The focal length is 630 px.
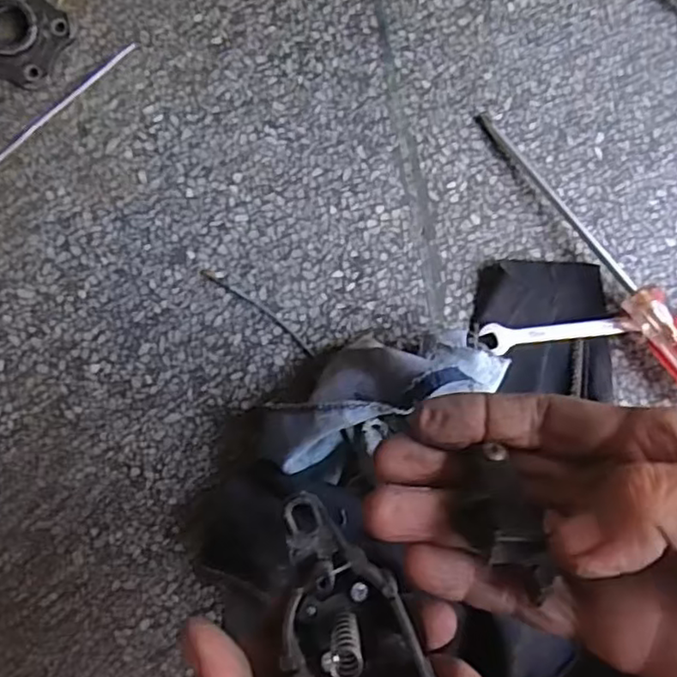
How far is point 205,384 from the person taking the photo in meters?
0.386

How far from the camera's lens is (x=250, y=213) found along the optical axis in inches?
15.25

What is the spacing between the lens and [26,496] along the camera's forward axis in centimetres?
38.1

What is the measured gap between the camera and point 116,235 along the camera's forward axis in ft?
1.260

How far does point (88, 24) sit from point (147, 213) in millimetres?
122

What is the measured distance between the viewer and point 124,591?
0.383 m

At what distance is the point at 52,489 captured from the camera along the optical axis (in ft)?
1.252

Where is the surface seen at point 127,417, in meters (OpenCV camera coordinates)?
(-0.127, 0.047, 0.384)

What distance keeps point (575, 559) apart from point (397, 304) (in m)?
0.240

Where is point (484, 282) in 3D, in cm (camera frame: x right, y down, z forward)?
(9.3, -3.6, 39.5)

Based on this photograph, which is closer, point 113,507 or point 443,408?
point 443,408

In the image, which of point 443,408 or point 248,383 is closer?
point 443,408

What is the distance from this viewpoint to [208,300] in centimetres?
38.6

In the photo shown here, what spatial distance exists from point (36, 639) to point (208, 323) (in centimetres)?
21.0

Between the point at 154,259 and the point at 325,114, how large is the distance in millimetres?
139

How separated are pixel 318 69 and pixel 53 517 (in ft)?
1.036

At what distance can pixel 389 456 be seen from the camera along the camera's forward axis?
0.204 metres

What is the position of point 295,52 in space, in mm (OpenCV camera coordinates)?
(-27, -179, 387)

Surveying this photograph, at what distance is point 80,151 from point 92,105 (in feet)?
0.098

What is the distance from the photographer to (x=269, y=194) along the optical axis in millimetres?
387

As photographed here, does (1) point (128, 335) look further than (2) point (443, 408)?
Yes
